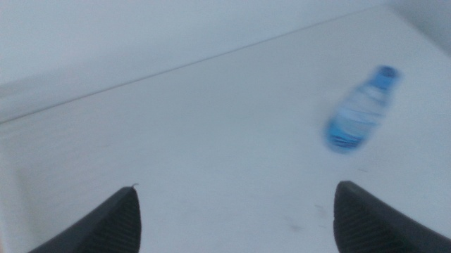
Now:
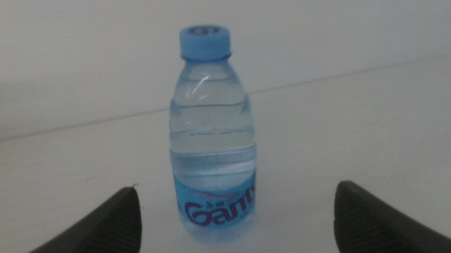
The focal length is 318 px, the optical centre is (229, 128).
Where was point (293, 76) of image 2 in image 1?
[238, 45]
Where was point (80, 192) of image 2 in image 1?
[108, 161]
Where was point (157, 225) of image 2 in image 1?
[162, 179]
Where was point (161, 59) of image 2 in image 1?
[140, 51]
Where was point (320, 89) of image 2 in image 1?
[258, 57]
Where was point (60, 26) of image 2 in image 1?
[64, 43]
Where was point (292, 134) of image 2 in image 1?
[238, 104]
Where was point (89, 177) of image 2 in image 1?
[109, 149]
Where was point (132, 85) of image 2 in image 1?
[119, 70]
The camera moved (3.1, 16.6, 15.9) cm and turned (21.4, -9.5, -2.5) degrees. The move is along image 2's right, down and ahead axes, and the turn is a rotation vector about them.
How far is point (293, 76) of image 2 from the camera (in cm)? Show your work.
Match in image 1: (238, 45)
Lens distortion: small
With the camera's turn undone = (238, 45) rotated by (-21.4, 9.5, 2.5) degrees = (292, 167)
Disparity in y = 167 - 76 = 91 px
Pixels from centre = 167 - 128 = 39 px
Depth = (focal length * move down - pixels from centre * move ahead) / disparity = (318 * 16.6 - 39 * 15.9) / 91 = (5278.8 - 620.1) / 91 = 4658.7 / 91 = 51.2 cm
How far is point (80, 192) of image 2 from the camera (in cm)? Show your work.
Match in image 1: (108, 161)
Lens distortion: small
With the camera's turn undone = (108, 161) rotated by (-21.4, 9.5, 2.5) degrees = (152, 282)
Disparity in y = 282 - 192 = 90 px
Pixels from centre = 282 - 128 = 154 px
Depth = (focal length * move down - pixels from centre * move ahead) / disparity = (318 * 16.6 - 154 * 15.9) / 90 = (5278.8 - 2448.6) / 90 = 2830.2 / 90 = 31.4 cm
